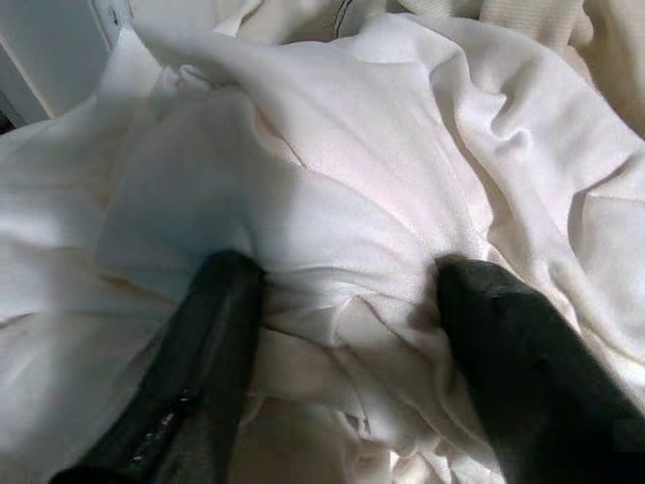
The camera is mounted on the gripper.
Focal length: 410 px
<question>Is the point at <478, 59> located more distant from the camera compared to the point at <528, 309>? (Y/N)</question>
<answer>Y</answer>
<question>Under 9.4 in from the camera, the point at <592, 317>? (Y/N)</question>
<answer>Y</answer>
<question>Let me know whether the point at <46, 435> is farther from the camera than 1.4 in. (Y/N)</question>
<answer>Y</answer>
